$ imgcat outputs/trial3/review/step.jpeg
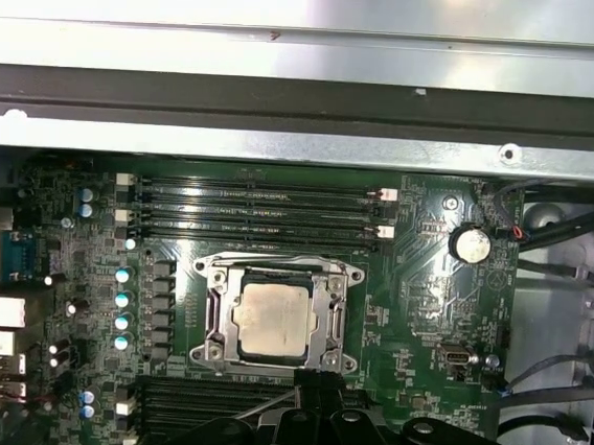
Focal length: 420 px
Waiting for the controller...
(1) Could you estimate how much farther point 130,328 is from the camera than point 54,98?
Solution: Point 130,328 is farther by 160mm.
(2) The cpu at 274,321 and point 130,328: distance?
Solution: I'd say 92mm.
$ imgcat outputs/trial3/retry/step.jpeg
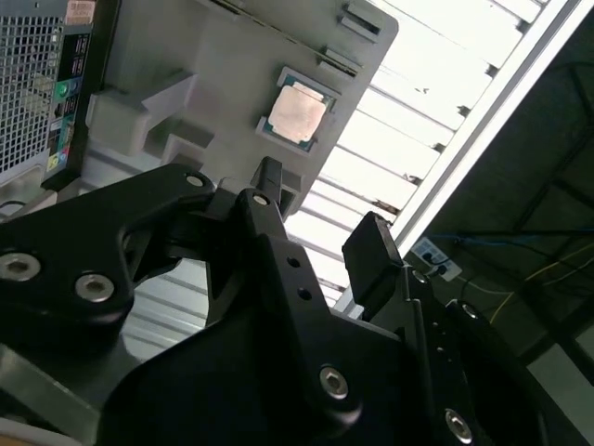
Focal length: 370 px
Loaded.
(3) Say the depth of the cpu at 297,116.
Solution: Roughly 329mm.
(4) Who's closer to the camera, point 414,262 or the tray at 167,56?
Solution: The tray at 167,56 sits closer.
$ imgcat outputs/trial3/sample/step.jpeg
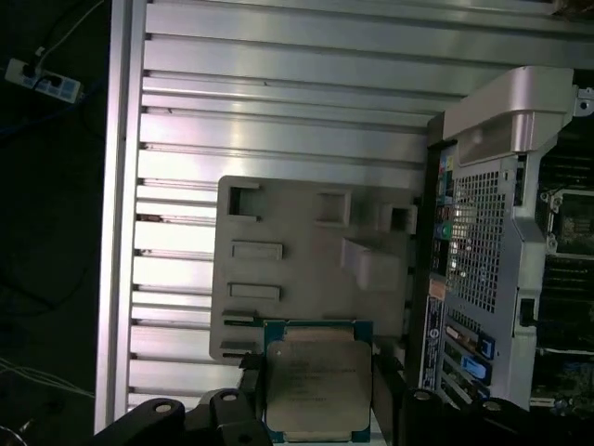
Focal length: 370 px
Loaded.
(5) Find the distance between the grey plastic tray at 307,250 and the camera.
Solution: Estimated at 403mm.
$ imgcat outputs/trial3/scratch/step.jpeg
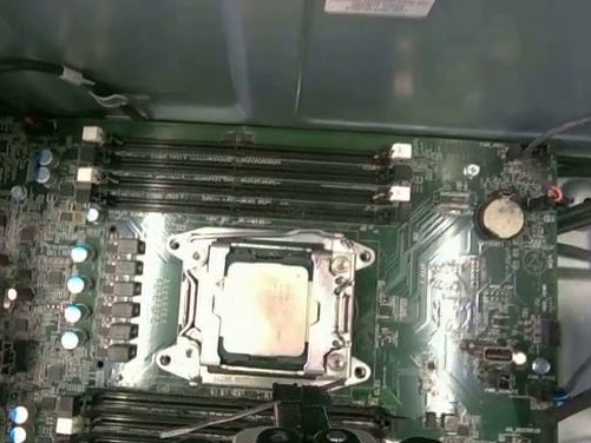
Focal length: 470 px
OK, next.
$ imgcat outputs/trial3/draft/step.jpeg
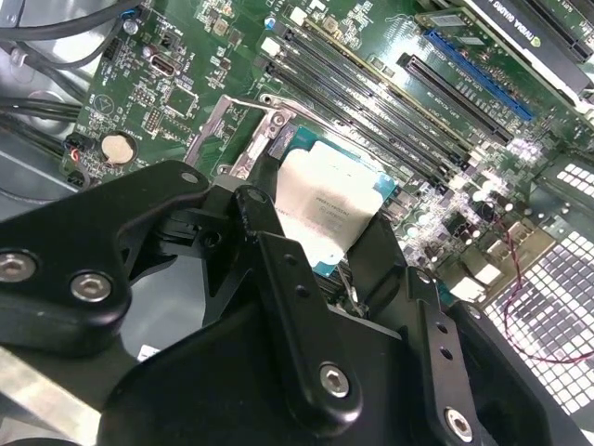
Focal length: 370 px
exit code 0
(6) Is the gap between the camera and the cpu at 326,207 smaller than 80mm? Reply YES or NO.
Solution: NO
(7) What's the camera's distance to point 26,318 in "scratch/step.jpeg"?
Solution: Looks like 225mm.
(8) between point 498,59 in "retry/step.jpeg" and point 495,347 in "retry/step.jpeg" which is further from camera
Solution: That would be point 498,59 in "retry/step.jpeg".
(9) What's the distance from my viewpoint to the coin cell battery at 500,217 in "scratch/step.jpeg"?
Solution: 235mm or so.
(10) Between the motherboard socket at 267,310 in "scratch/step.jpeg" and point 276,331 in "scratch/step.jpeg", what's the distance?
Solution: My estimate is 11mm.
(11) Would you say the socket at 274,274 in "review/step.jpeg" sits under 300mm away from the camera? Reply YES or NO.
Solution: YES
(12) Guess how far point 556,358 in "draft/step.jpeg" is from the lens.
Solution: 213mm.
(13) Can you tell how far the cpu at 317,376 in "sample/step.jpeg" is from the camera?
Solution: Depth: 143mm.
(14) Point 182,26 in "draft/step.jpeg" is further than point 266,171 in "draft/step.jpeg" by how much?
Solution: Depth difference is 77mm.
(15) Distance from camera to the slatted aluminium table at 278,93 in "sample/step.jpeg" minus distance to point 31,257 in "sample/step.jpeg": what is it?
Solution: Looks like -758mm.
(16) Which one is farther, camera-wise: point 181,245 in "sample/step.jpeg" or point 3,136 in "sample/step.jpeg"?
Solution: Point 3,136 in "sample/step.jpeg".
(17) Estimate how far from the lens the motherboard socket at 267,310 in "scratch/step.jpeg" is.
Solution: Somewhere near 223mm.
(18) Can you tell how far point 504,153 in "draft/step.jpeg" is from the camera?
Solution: It's roughly 256mm from the lens.
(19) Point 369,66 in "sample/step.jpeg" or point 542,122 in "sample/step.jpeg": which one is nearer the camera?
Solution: The closer one is point 542,122 in "sample/step.jpeg".
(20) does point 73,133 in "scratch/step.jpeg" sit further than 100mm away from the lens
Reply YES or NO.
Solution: YES
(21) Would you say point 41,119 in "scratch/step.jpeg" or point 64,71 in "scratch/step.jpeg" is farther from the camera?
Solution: Point 41,119 in "scratch/step.jpeg" sits farther back.
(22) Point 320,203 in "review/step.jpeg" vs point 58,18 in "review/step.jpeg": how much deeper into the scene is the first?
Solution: Estimated 152mm.
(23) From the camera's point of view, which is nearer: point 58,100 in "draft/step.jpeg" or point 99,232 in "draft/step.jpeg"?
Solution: It looks like point 99,232 in "draft/step.jpeg" is nearer.
